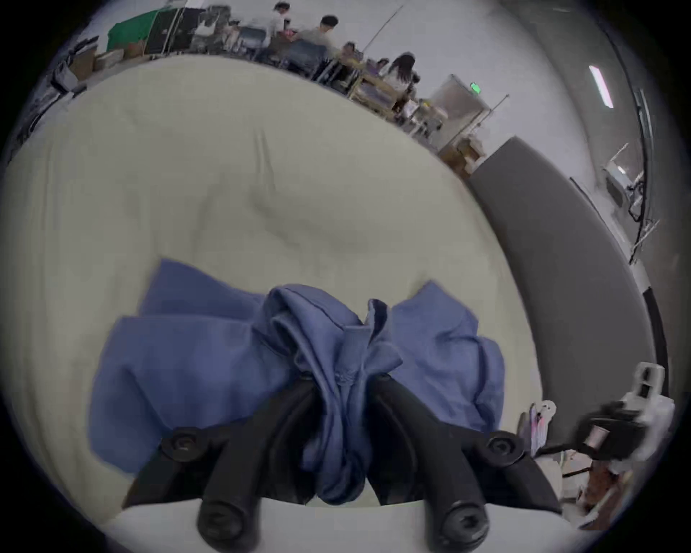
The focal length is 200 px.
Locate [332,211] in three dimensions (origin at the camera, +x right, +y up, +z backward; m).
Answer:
(-0.017, 0.086, -0.259)

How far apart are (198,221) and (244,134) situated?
0.655 feet

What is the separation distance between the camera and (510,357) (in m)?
0.354

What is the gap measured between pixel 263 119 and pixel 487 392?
552 millimetres

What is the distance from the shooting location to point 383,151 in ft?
1.659

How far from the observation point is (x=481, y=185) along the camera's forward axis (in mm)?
942

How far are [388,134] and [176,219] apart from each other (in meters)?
0.799

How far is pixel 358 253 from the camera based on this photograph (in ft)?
0.807

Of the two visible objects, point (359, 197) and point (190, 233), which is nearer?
point (190, 233)

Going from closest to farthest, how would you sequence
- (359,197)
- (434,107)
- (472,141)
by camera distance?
(359,197), (434,107), (472,141)

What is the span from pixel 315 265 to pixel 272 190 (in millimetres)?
111

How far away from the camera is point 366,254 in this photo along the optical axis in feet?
0.826

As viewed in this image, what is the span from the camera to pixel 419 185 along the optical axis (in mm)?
502

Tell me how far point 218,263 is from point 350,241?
0.153m

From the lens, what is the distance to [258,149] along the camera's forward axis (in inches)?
9.74

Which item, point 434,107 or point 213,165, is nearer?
point 213,165

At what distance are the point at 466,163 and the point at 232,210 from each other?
18.035 feet

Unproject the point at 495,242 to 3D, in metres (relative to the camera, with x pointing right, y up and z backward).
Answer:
(0.657, 0.155, -0.735)

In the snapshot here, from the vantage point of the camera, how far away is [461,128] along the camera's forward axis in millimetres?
4199

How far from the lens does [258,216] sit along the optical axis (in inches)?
7.70

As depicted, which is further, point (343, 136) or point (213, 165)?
point (343, 136)

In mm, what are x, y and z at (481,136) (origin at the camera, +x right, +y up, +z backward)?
(3939, 4093, -4133)

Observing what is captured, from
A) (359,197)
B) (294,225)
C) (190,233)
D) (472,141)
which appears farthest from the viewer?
(472,141)
